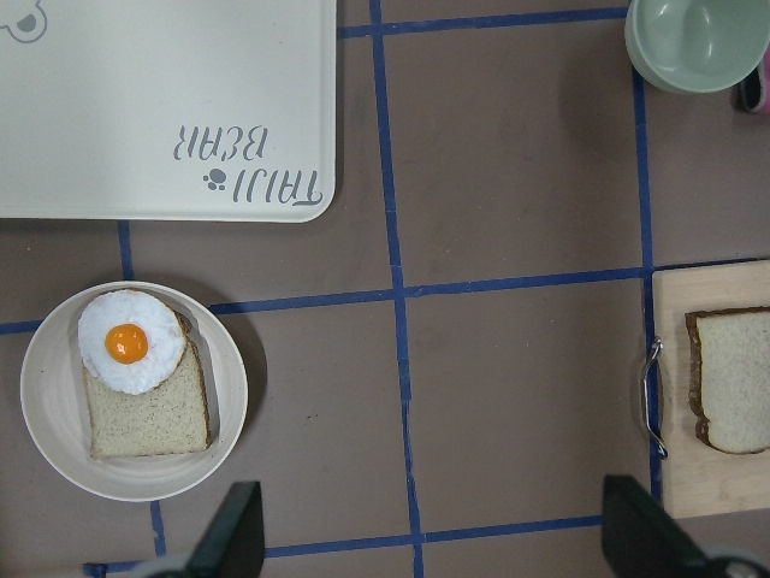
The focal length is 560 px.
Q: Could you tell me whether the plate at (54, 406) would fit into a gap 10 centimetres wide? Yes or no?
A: No
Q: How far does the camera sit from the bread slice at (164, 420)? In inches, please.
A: 19.9 inches
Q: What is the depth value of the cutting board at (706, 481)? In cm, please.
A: 53.1 centimetres
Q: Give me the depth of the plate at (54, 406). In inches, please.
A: 20.0 inches
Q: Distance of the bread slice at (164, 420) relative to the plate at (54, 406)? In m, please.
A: 0.102 metres
